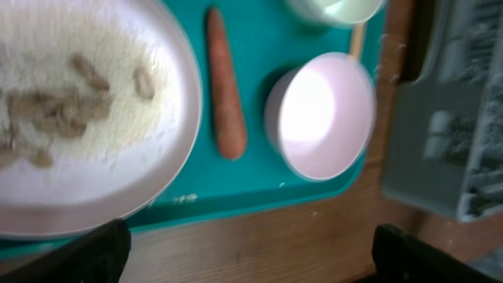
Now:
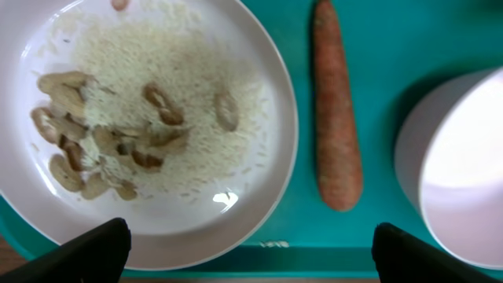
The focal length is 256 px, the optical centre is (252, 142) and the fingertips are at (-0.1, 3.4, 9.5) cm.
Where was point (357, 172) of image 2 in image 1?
[243, 127]
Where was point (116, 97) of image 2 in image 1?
[37, 62]
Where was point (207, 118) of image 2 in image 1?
[129, 88]
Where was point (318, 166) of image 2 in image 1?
[216, 128]
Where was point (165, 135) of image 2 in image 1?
[91, 100]
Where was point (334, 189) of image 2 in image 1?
[229, 140]
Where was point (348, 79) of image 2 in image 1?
[232, 64]
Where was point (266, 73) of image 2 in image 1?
[175, 55]
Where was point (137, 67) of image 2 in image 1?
[60, 38]
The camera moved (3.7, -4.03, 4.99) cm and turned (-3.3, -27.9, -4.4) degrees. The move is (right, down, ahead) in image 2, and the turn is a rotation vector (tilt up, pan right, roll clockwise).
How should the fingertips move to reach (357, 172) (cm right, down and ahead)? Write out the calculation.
Same point in image 1: (243, 127)
Lens distortion: small
With the camera's turn undone = (243, 127) rotated by (3.3, 27.9, 4.4) degrees = (379, 114)
Disparity in y = 114 - 172 = -58 px
Pixels from centre = 114 - 142 = -28 px
Depth = (focal length × move down - pixels from centre × move ahead) / disparity = (256 × (-4.03) - (-28) × 4.99) / (-58) = (-1031.68 - (-139.72)) / (-58) = -891.96 / (-58) = 15.4 cm
Right of the camera = (x - centre x) × depth / focal length = (357 - 252) × 15.4 / 256 = 6.3 cm
Down from the camera = (y - centre y) × depth / focal length = (172 - 142) × 15.4 / 256 = 1.8 cm
Offset = (right, down, depth) - fingertips = (6.3, 1.8, 15.4) - (-0.1, 3.4, 9.5) = (6.4, -1.6, 5.9) cm
Between the fingers? no
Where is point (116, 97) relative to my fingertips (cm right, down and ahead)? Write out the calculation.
Same point in image 1: (37, 62)
Lens distortion: small
With the camera's turn undone = (37, 62) rotated by (3.3, 27.9, 4.4) degrees = (200, 56)
Disparity in x = 200 - 116 = 84 px
Pixels from centre = 200 - 252 = -52 px
Depth = (focal length × move right - pixels from centre × move ahead) / disparity = (256 × 3.7 - (-52) × 4.99) / 84 = (947.2 - (-259.48)) / 84 = 1206.68 / 84 = 14.4 cm
Right of the camera = (x - centre x) × depth / focal length = (116 - 252) × 14.4 / 256 = -7.7 cm
Down from the camera = (y - centre y) × depth / focal length = (97 - 142) × 14.4 / 256 = -2.5 cm
Offset = (right, down, depth) - fingertips = (-7.7, -2.5, 14.4) - (-0.1, 3.4, 9.5) = (-7.6, -5.9, 4.9) cm
Between the fingers? no
